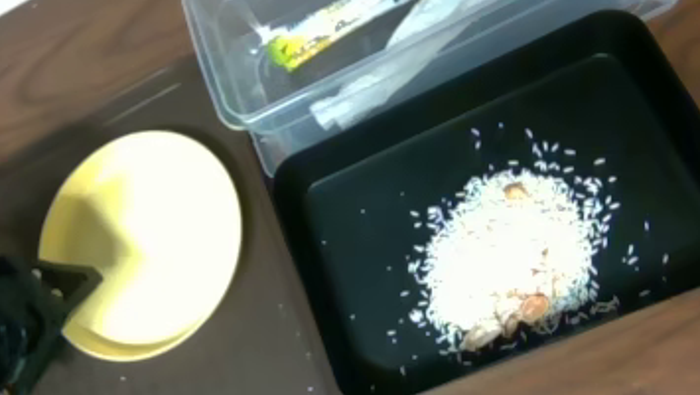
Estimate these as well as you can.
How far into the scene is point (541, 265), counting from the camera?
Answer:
42.9 centimetres.
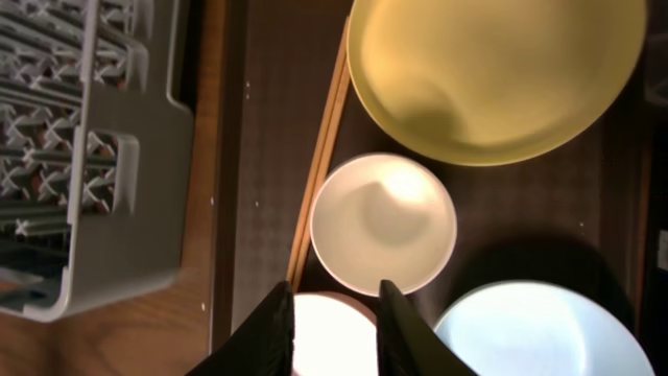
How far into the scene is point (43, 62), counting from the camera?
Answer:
34.4 centimetres.
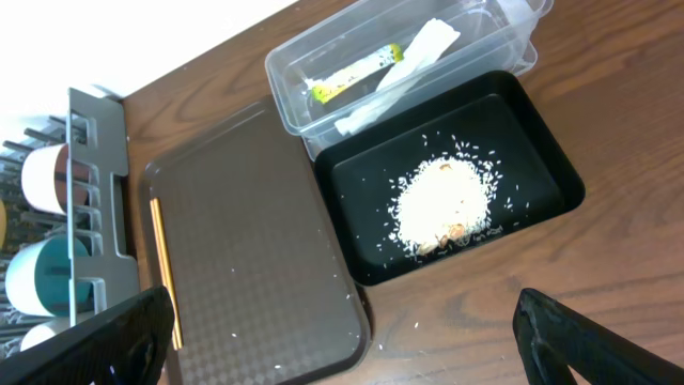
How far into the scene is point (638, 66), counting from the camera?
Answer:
40.3 centimetres.
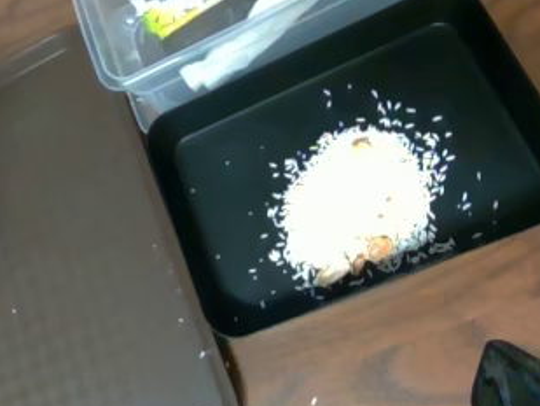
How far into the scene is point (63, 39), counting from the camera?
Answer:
52.1 centimetres.
